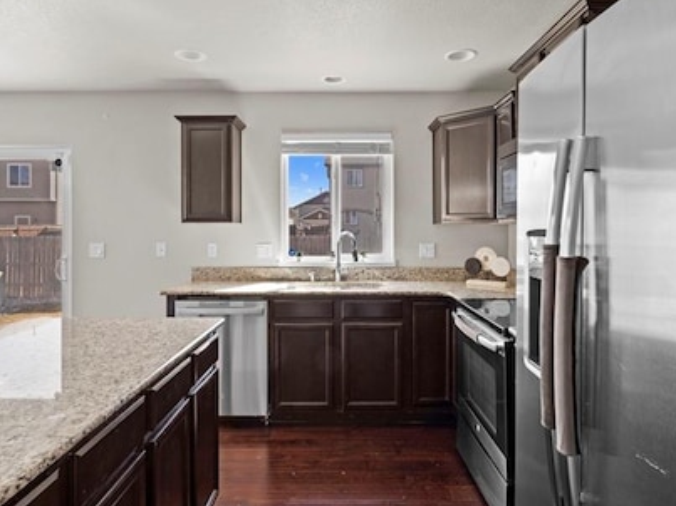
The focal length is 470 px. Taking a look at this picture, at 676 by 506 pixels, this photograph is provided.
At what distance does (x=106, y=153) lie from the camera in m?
3.94

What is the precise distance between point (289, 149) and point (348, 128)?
527mm

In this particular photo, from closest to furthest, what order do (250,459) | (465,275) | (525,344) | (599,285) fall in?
(599,285) → (525,344) → (250,459) → (465,275)

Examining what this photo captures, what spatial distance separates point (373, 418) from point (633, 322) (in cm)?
262

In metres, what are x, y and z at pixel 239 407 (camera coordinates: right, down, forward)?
(-0.67, 1.05, 3.27)

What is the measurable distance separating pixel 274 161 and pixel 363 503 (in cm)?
263

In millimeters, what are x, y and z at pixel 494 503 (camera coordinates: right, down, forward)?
(710, 1137, 2219)

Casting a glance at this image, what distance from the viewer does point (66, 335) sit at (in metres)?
1.79

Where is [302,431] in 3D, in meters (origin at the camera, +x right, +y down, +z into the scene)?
(-0.24, 1.18, 3.21)

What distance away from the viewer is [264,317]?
327 cm

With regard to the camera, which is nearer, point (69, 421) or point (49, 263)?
point (69, 421)

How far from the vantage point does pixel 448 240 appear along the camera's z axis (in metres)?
3.99

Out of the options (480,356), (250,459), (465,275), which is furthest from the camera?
(465,275)

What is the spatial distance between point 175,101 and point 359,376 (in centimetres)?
267

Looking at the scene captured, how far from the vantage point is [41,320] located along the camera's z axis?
82.0 inches

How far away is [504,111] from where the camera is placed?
10.2 ft

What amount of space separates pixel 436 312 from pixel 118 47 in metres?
2.69

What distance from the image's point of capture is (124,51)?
9.85ft

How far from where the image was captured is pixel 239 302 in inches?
129

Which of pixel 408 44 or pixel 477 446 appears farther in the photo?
pixel 408 44

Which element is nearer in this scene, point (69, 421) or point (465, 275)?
point (69, 421)

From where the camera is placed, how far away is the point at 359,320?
10.7 feet

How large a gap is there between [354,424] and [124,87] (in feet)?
10.3
